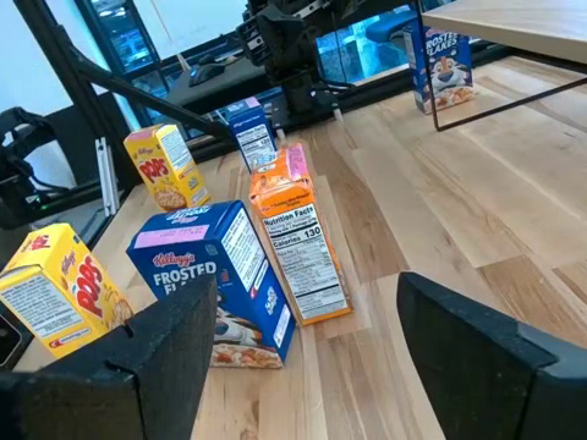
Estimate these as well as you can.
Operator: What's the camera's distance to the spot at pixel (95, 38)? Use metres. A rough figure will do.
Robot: Roughly 3.26 metres
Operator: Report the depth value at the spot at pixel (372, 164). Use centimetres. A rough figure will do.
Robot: Roughly 52 centimetres
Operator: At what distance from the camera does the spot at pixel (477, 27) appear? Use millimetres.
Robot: Roughly 343 millimetres
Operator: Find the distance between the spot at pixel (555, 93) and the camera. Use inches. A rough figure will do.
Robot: Roughly 20 inches
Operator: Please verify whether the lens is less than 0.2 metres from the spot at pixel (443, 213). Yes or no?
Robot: No
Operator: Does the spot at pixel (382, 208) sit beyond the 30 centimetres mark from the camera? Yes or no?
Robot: Yes
